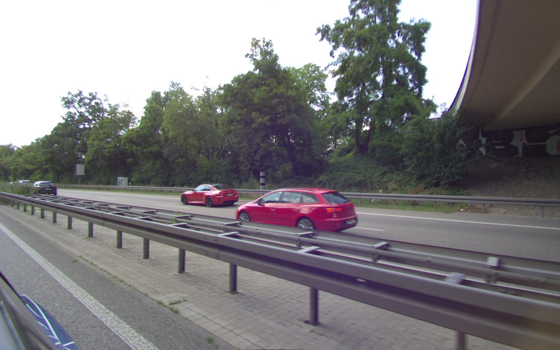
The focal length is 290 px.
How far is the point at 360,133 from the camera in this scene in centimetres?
2634

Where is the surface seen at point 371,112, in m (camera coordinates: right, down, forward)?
(6.98, -4.36, 21.23)

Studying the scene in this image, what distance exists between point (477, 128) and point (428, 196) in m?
4.57

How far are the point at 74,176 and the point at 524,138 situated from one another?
74.6m

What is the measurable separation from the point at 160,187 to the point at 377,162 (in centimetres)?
2842

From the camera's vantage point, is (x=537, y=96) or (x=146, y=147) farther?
(x=146, y=147)

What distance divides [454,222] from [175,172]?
108 feet

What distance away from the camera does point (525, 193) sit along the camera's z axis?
50.7 feet

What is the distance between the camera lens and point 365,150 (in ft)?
85.1

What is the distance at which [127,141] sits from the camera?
37.3 metres

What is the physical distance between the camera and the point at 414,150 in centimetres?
1836

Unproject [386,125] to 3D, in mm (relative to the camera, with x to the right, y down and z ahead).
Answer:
(8175, -3477, 21414)

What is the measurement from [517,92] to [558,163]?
7.38 metres

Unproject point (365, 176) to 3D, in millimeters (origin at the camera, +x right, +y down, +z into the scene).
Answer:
(6411, 185, 20829)

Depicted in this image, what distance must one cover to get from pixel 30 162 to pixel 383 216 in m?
99.5

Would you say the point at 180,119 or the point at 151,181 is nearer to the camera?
the point at 180,119

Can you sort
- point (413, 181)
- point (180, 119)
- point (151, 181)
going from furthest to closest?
point (151, 181) → point (180, 119) → point (413, 181)

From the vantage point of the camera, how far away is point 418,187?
18.4 metres

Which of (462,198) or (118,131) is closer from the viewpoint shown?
(462,198)

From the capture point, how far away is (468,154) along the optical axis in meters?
16.8

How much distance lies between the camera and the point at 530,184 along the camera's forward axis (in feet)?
52.3

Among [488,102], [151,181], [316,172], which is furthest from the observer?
[151,181]

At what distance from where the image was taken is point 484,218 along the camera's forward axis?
12.0 m
